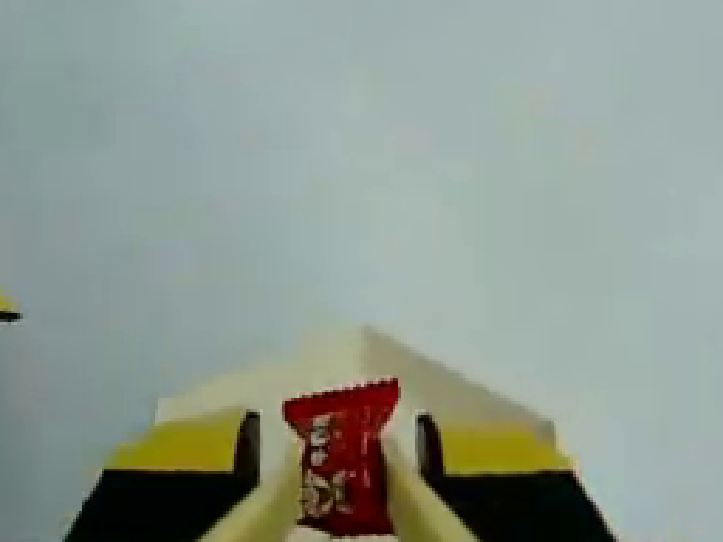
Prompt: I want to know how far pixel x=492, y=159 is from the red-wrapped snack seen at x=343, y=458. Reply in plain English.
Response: The 3D distance between pixel x=492, y=159 and the red-wrapped snack seen at x=343, y=458 comes to 35.5 centimetres.

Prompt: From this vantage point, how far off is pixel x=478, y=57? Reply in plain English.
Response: From the lens, pixel x=478, y=57 is about 51.0 centimetres away.

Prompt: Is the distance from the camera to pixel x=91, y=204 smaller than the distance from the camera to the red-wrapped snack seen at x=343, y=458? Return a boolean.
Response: false

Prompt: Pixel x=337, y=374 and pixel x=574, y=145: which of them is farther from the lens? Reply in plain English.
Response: Of pixel x=337, y=374 and pixel x=574, y=145, the more remote from the camera is pixel x=574, y=145.

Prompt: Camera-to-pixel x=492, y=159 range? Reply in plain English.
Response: The z-distance from the camera to pixel x=492, y=159 is 43.6 centimetres.

